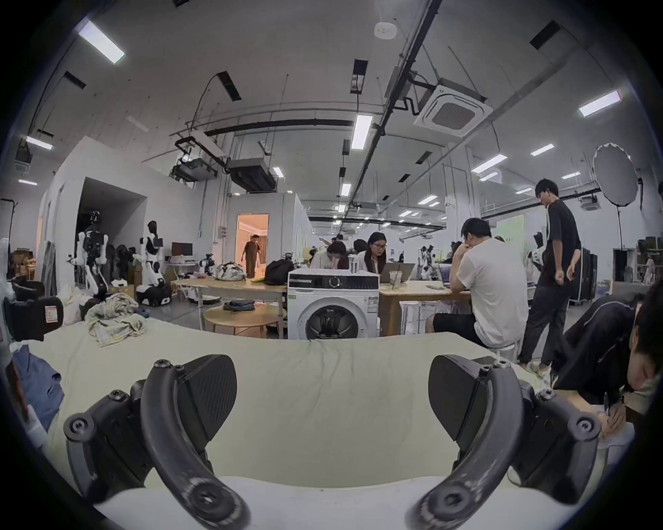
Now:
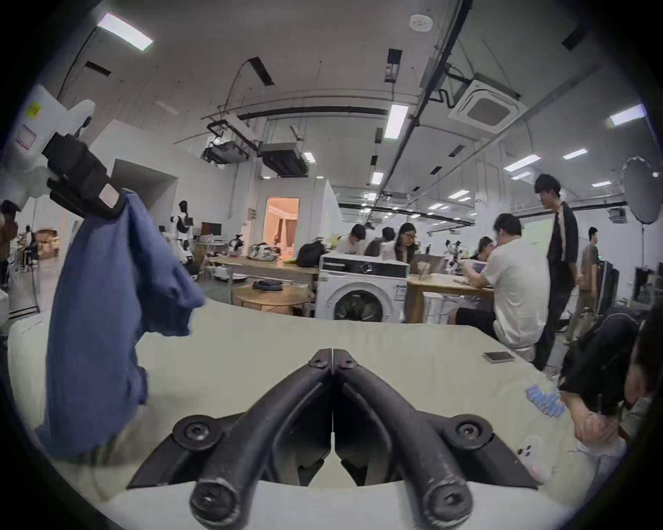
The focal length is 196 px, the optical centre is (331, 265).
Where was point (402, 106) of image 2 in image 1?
[367, 116]
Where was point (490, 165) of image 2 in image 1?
[457, 169]
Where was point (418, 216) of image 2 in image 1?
[388, 225]
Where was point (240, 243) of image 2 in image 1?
[211, 263]
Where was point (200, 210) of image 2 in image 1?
[170, 230]
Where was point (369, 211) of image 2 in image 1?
[340, 223]
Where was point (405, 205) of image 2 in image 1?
[376, 214]
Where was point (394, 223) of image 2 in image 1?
[365, 233]
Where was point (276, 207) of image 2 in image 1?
[246, 224]
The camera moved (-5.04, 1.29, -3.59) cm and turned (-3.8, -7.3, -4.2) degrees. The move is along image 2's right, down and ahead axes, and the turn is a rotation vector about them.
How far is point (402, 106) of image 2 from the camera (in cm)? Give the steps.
Match in image 1: (367, 116)
Lens distortion: too large to triangulate
Estimated depth ≈ 247.0 cm
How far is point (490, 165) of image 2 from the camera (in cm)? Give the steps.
Match in image 1: (457, 169)
Lens distortion: too large to triangulate
Estimated depth ≈ 449.9 cm
